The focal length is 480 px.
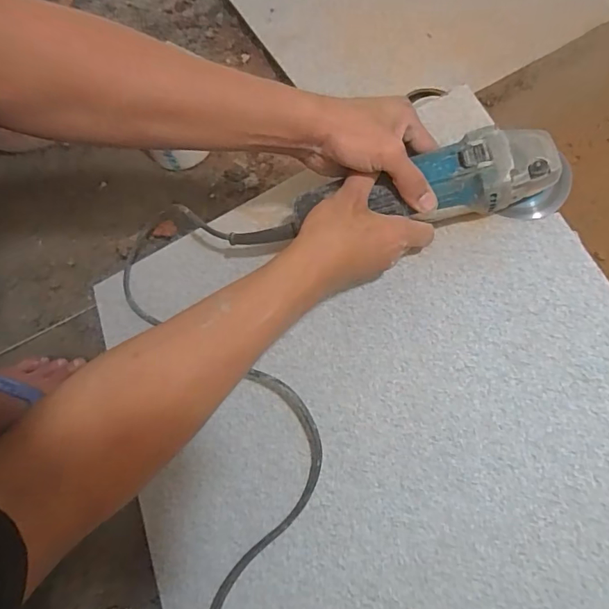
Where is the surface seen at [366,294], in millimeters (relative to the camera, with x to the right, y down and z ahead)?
(64, -11, 480)

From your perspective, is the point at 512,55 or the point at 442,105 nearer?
the point at 442,105

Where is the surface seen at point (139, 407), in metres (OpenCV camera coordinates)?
(-0.105, 0.066, 0.310)

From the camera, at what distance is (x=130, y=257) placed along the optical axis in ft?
1.99

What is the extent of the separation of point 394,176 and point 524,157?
0.401ft

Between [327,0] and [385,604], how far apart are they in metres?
0.79

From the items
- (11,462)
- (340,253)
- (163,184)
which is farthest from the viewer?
(163,184)

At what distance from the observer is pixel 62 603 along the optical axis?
19.07 inches

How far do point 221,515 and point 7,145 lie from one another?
1.839ft

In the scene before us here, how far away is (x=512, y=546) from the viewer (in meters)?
0.38

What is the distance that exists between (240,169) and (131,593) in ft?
1.65

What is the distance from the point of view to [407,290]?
0.47 m

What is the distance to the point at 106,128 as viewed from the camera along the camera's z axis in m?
0.35

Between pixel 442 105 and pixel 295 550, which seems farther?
pixel 442 105

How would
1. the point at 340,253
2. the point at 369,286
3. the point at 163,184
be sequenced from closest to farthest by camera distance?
the point at 340,253 → the point at 369,286 → the point at 163,184

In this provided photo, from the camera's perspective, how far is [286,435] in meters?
0.46

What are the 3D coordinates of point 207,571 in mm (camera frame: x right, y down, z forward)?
(-90, 250, 450)

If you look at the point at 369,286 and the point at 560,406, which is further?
the point at 369,286

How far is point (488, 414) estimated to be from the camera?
16.09 inches

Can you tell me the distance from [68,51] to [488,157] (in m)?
0.32

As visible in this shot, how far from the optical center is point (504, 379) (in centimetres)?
41.3

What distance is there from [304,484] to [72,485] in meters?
0.22

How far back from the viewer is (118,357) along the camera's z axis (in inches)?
12.89
